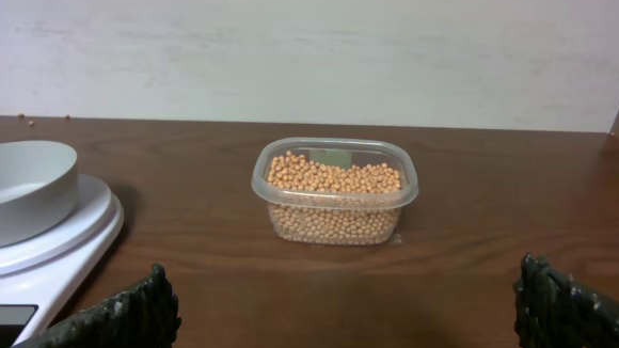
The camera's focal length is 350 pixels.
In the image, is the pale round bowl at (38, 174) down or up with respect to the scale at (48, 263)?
Up
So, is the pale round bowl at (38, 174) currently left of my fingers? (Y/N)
Y
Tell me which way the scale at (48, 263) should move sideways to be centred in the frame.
Right
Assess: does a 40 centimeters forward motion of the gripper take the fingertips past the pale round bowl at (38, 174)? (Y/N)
Y
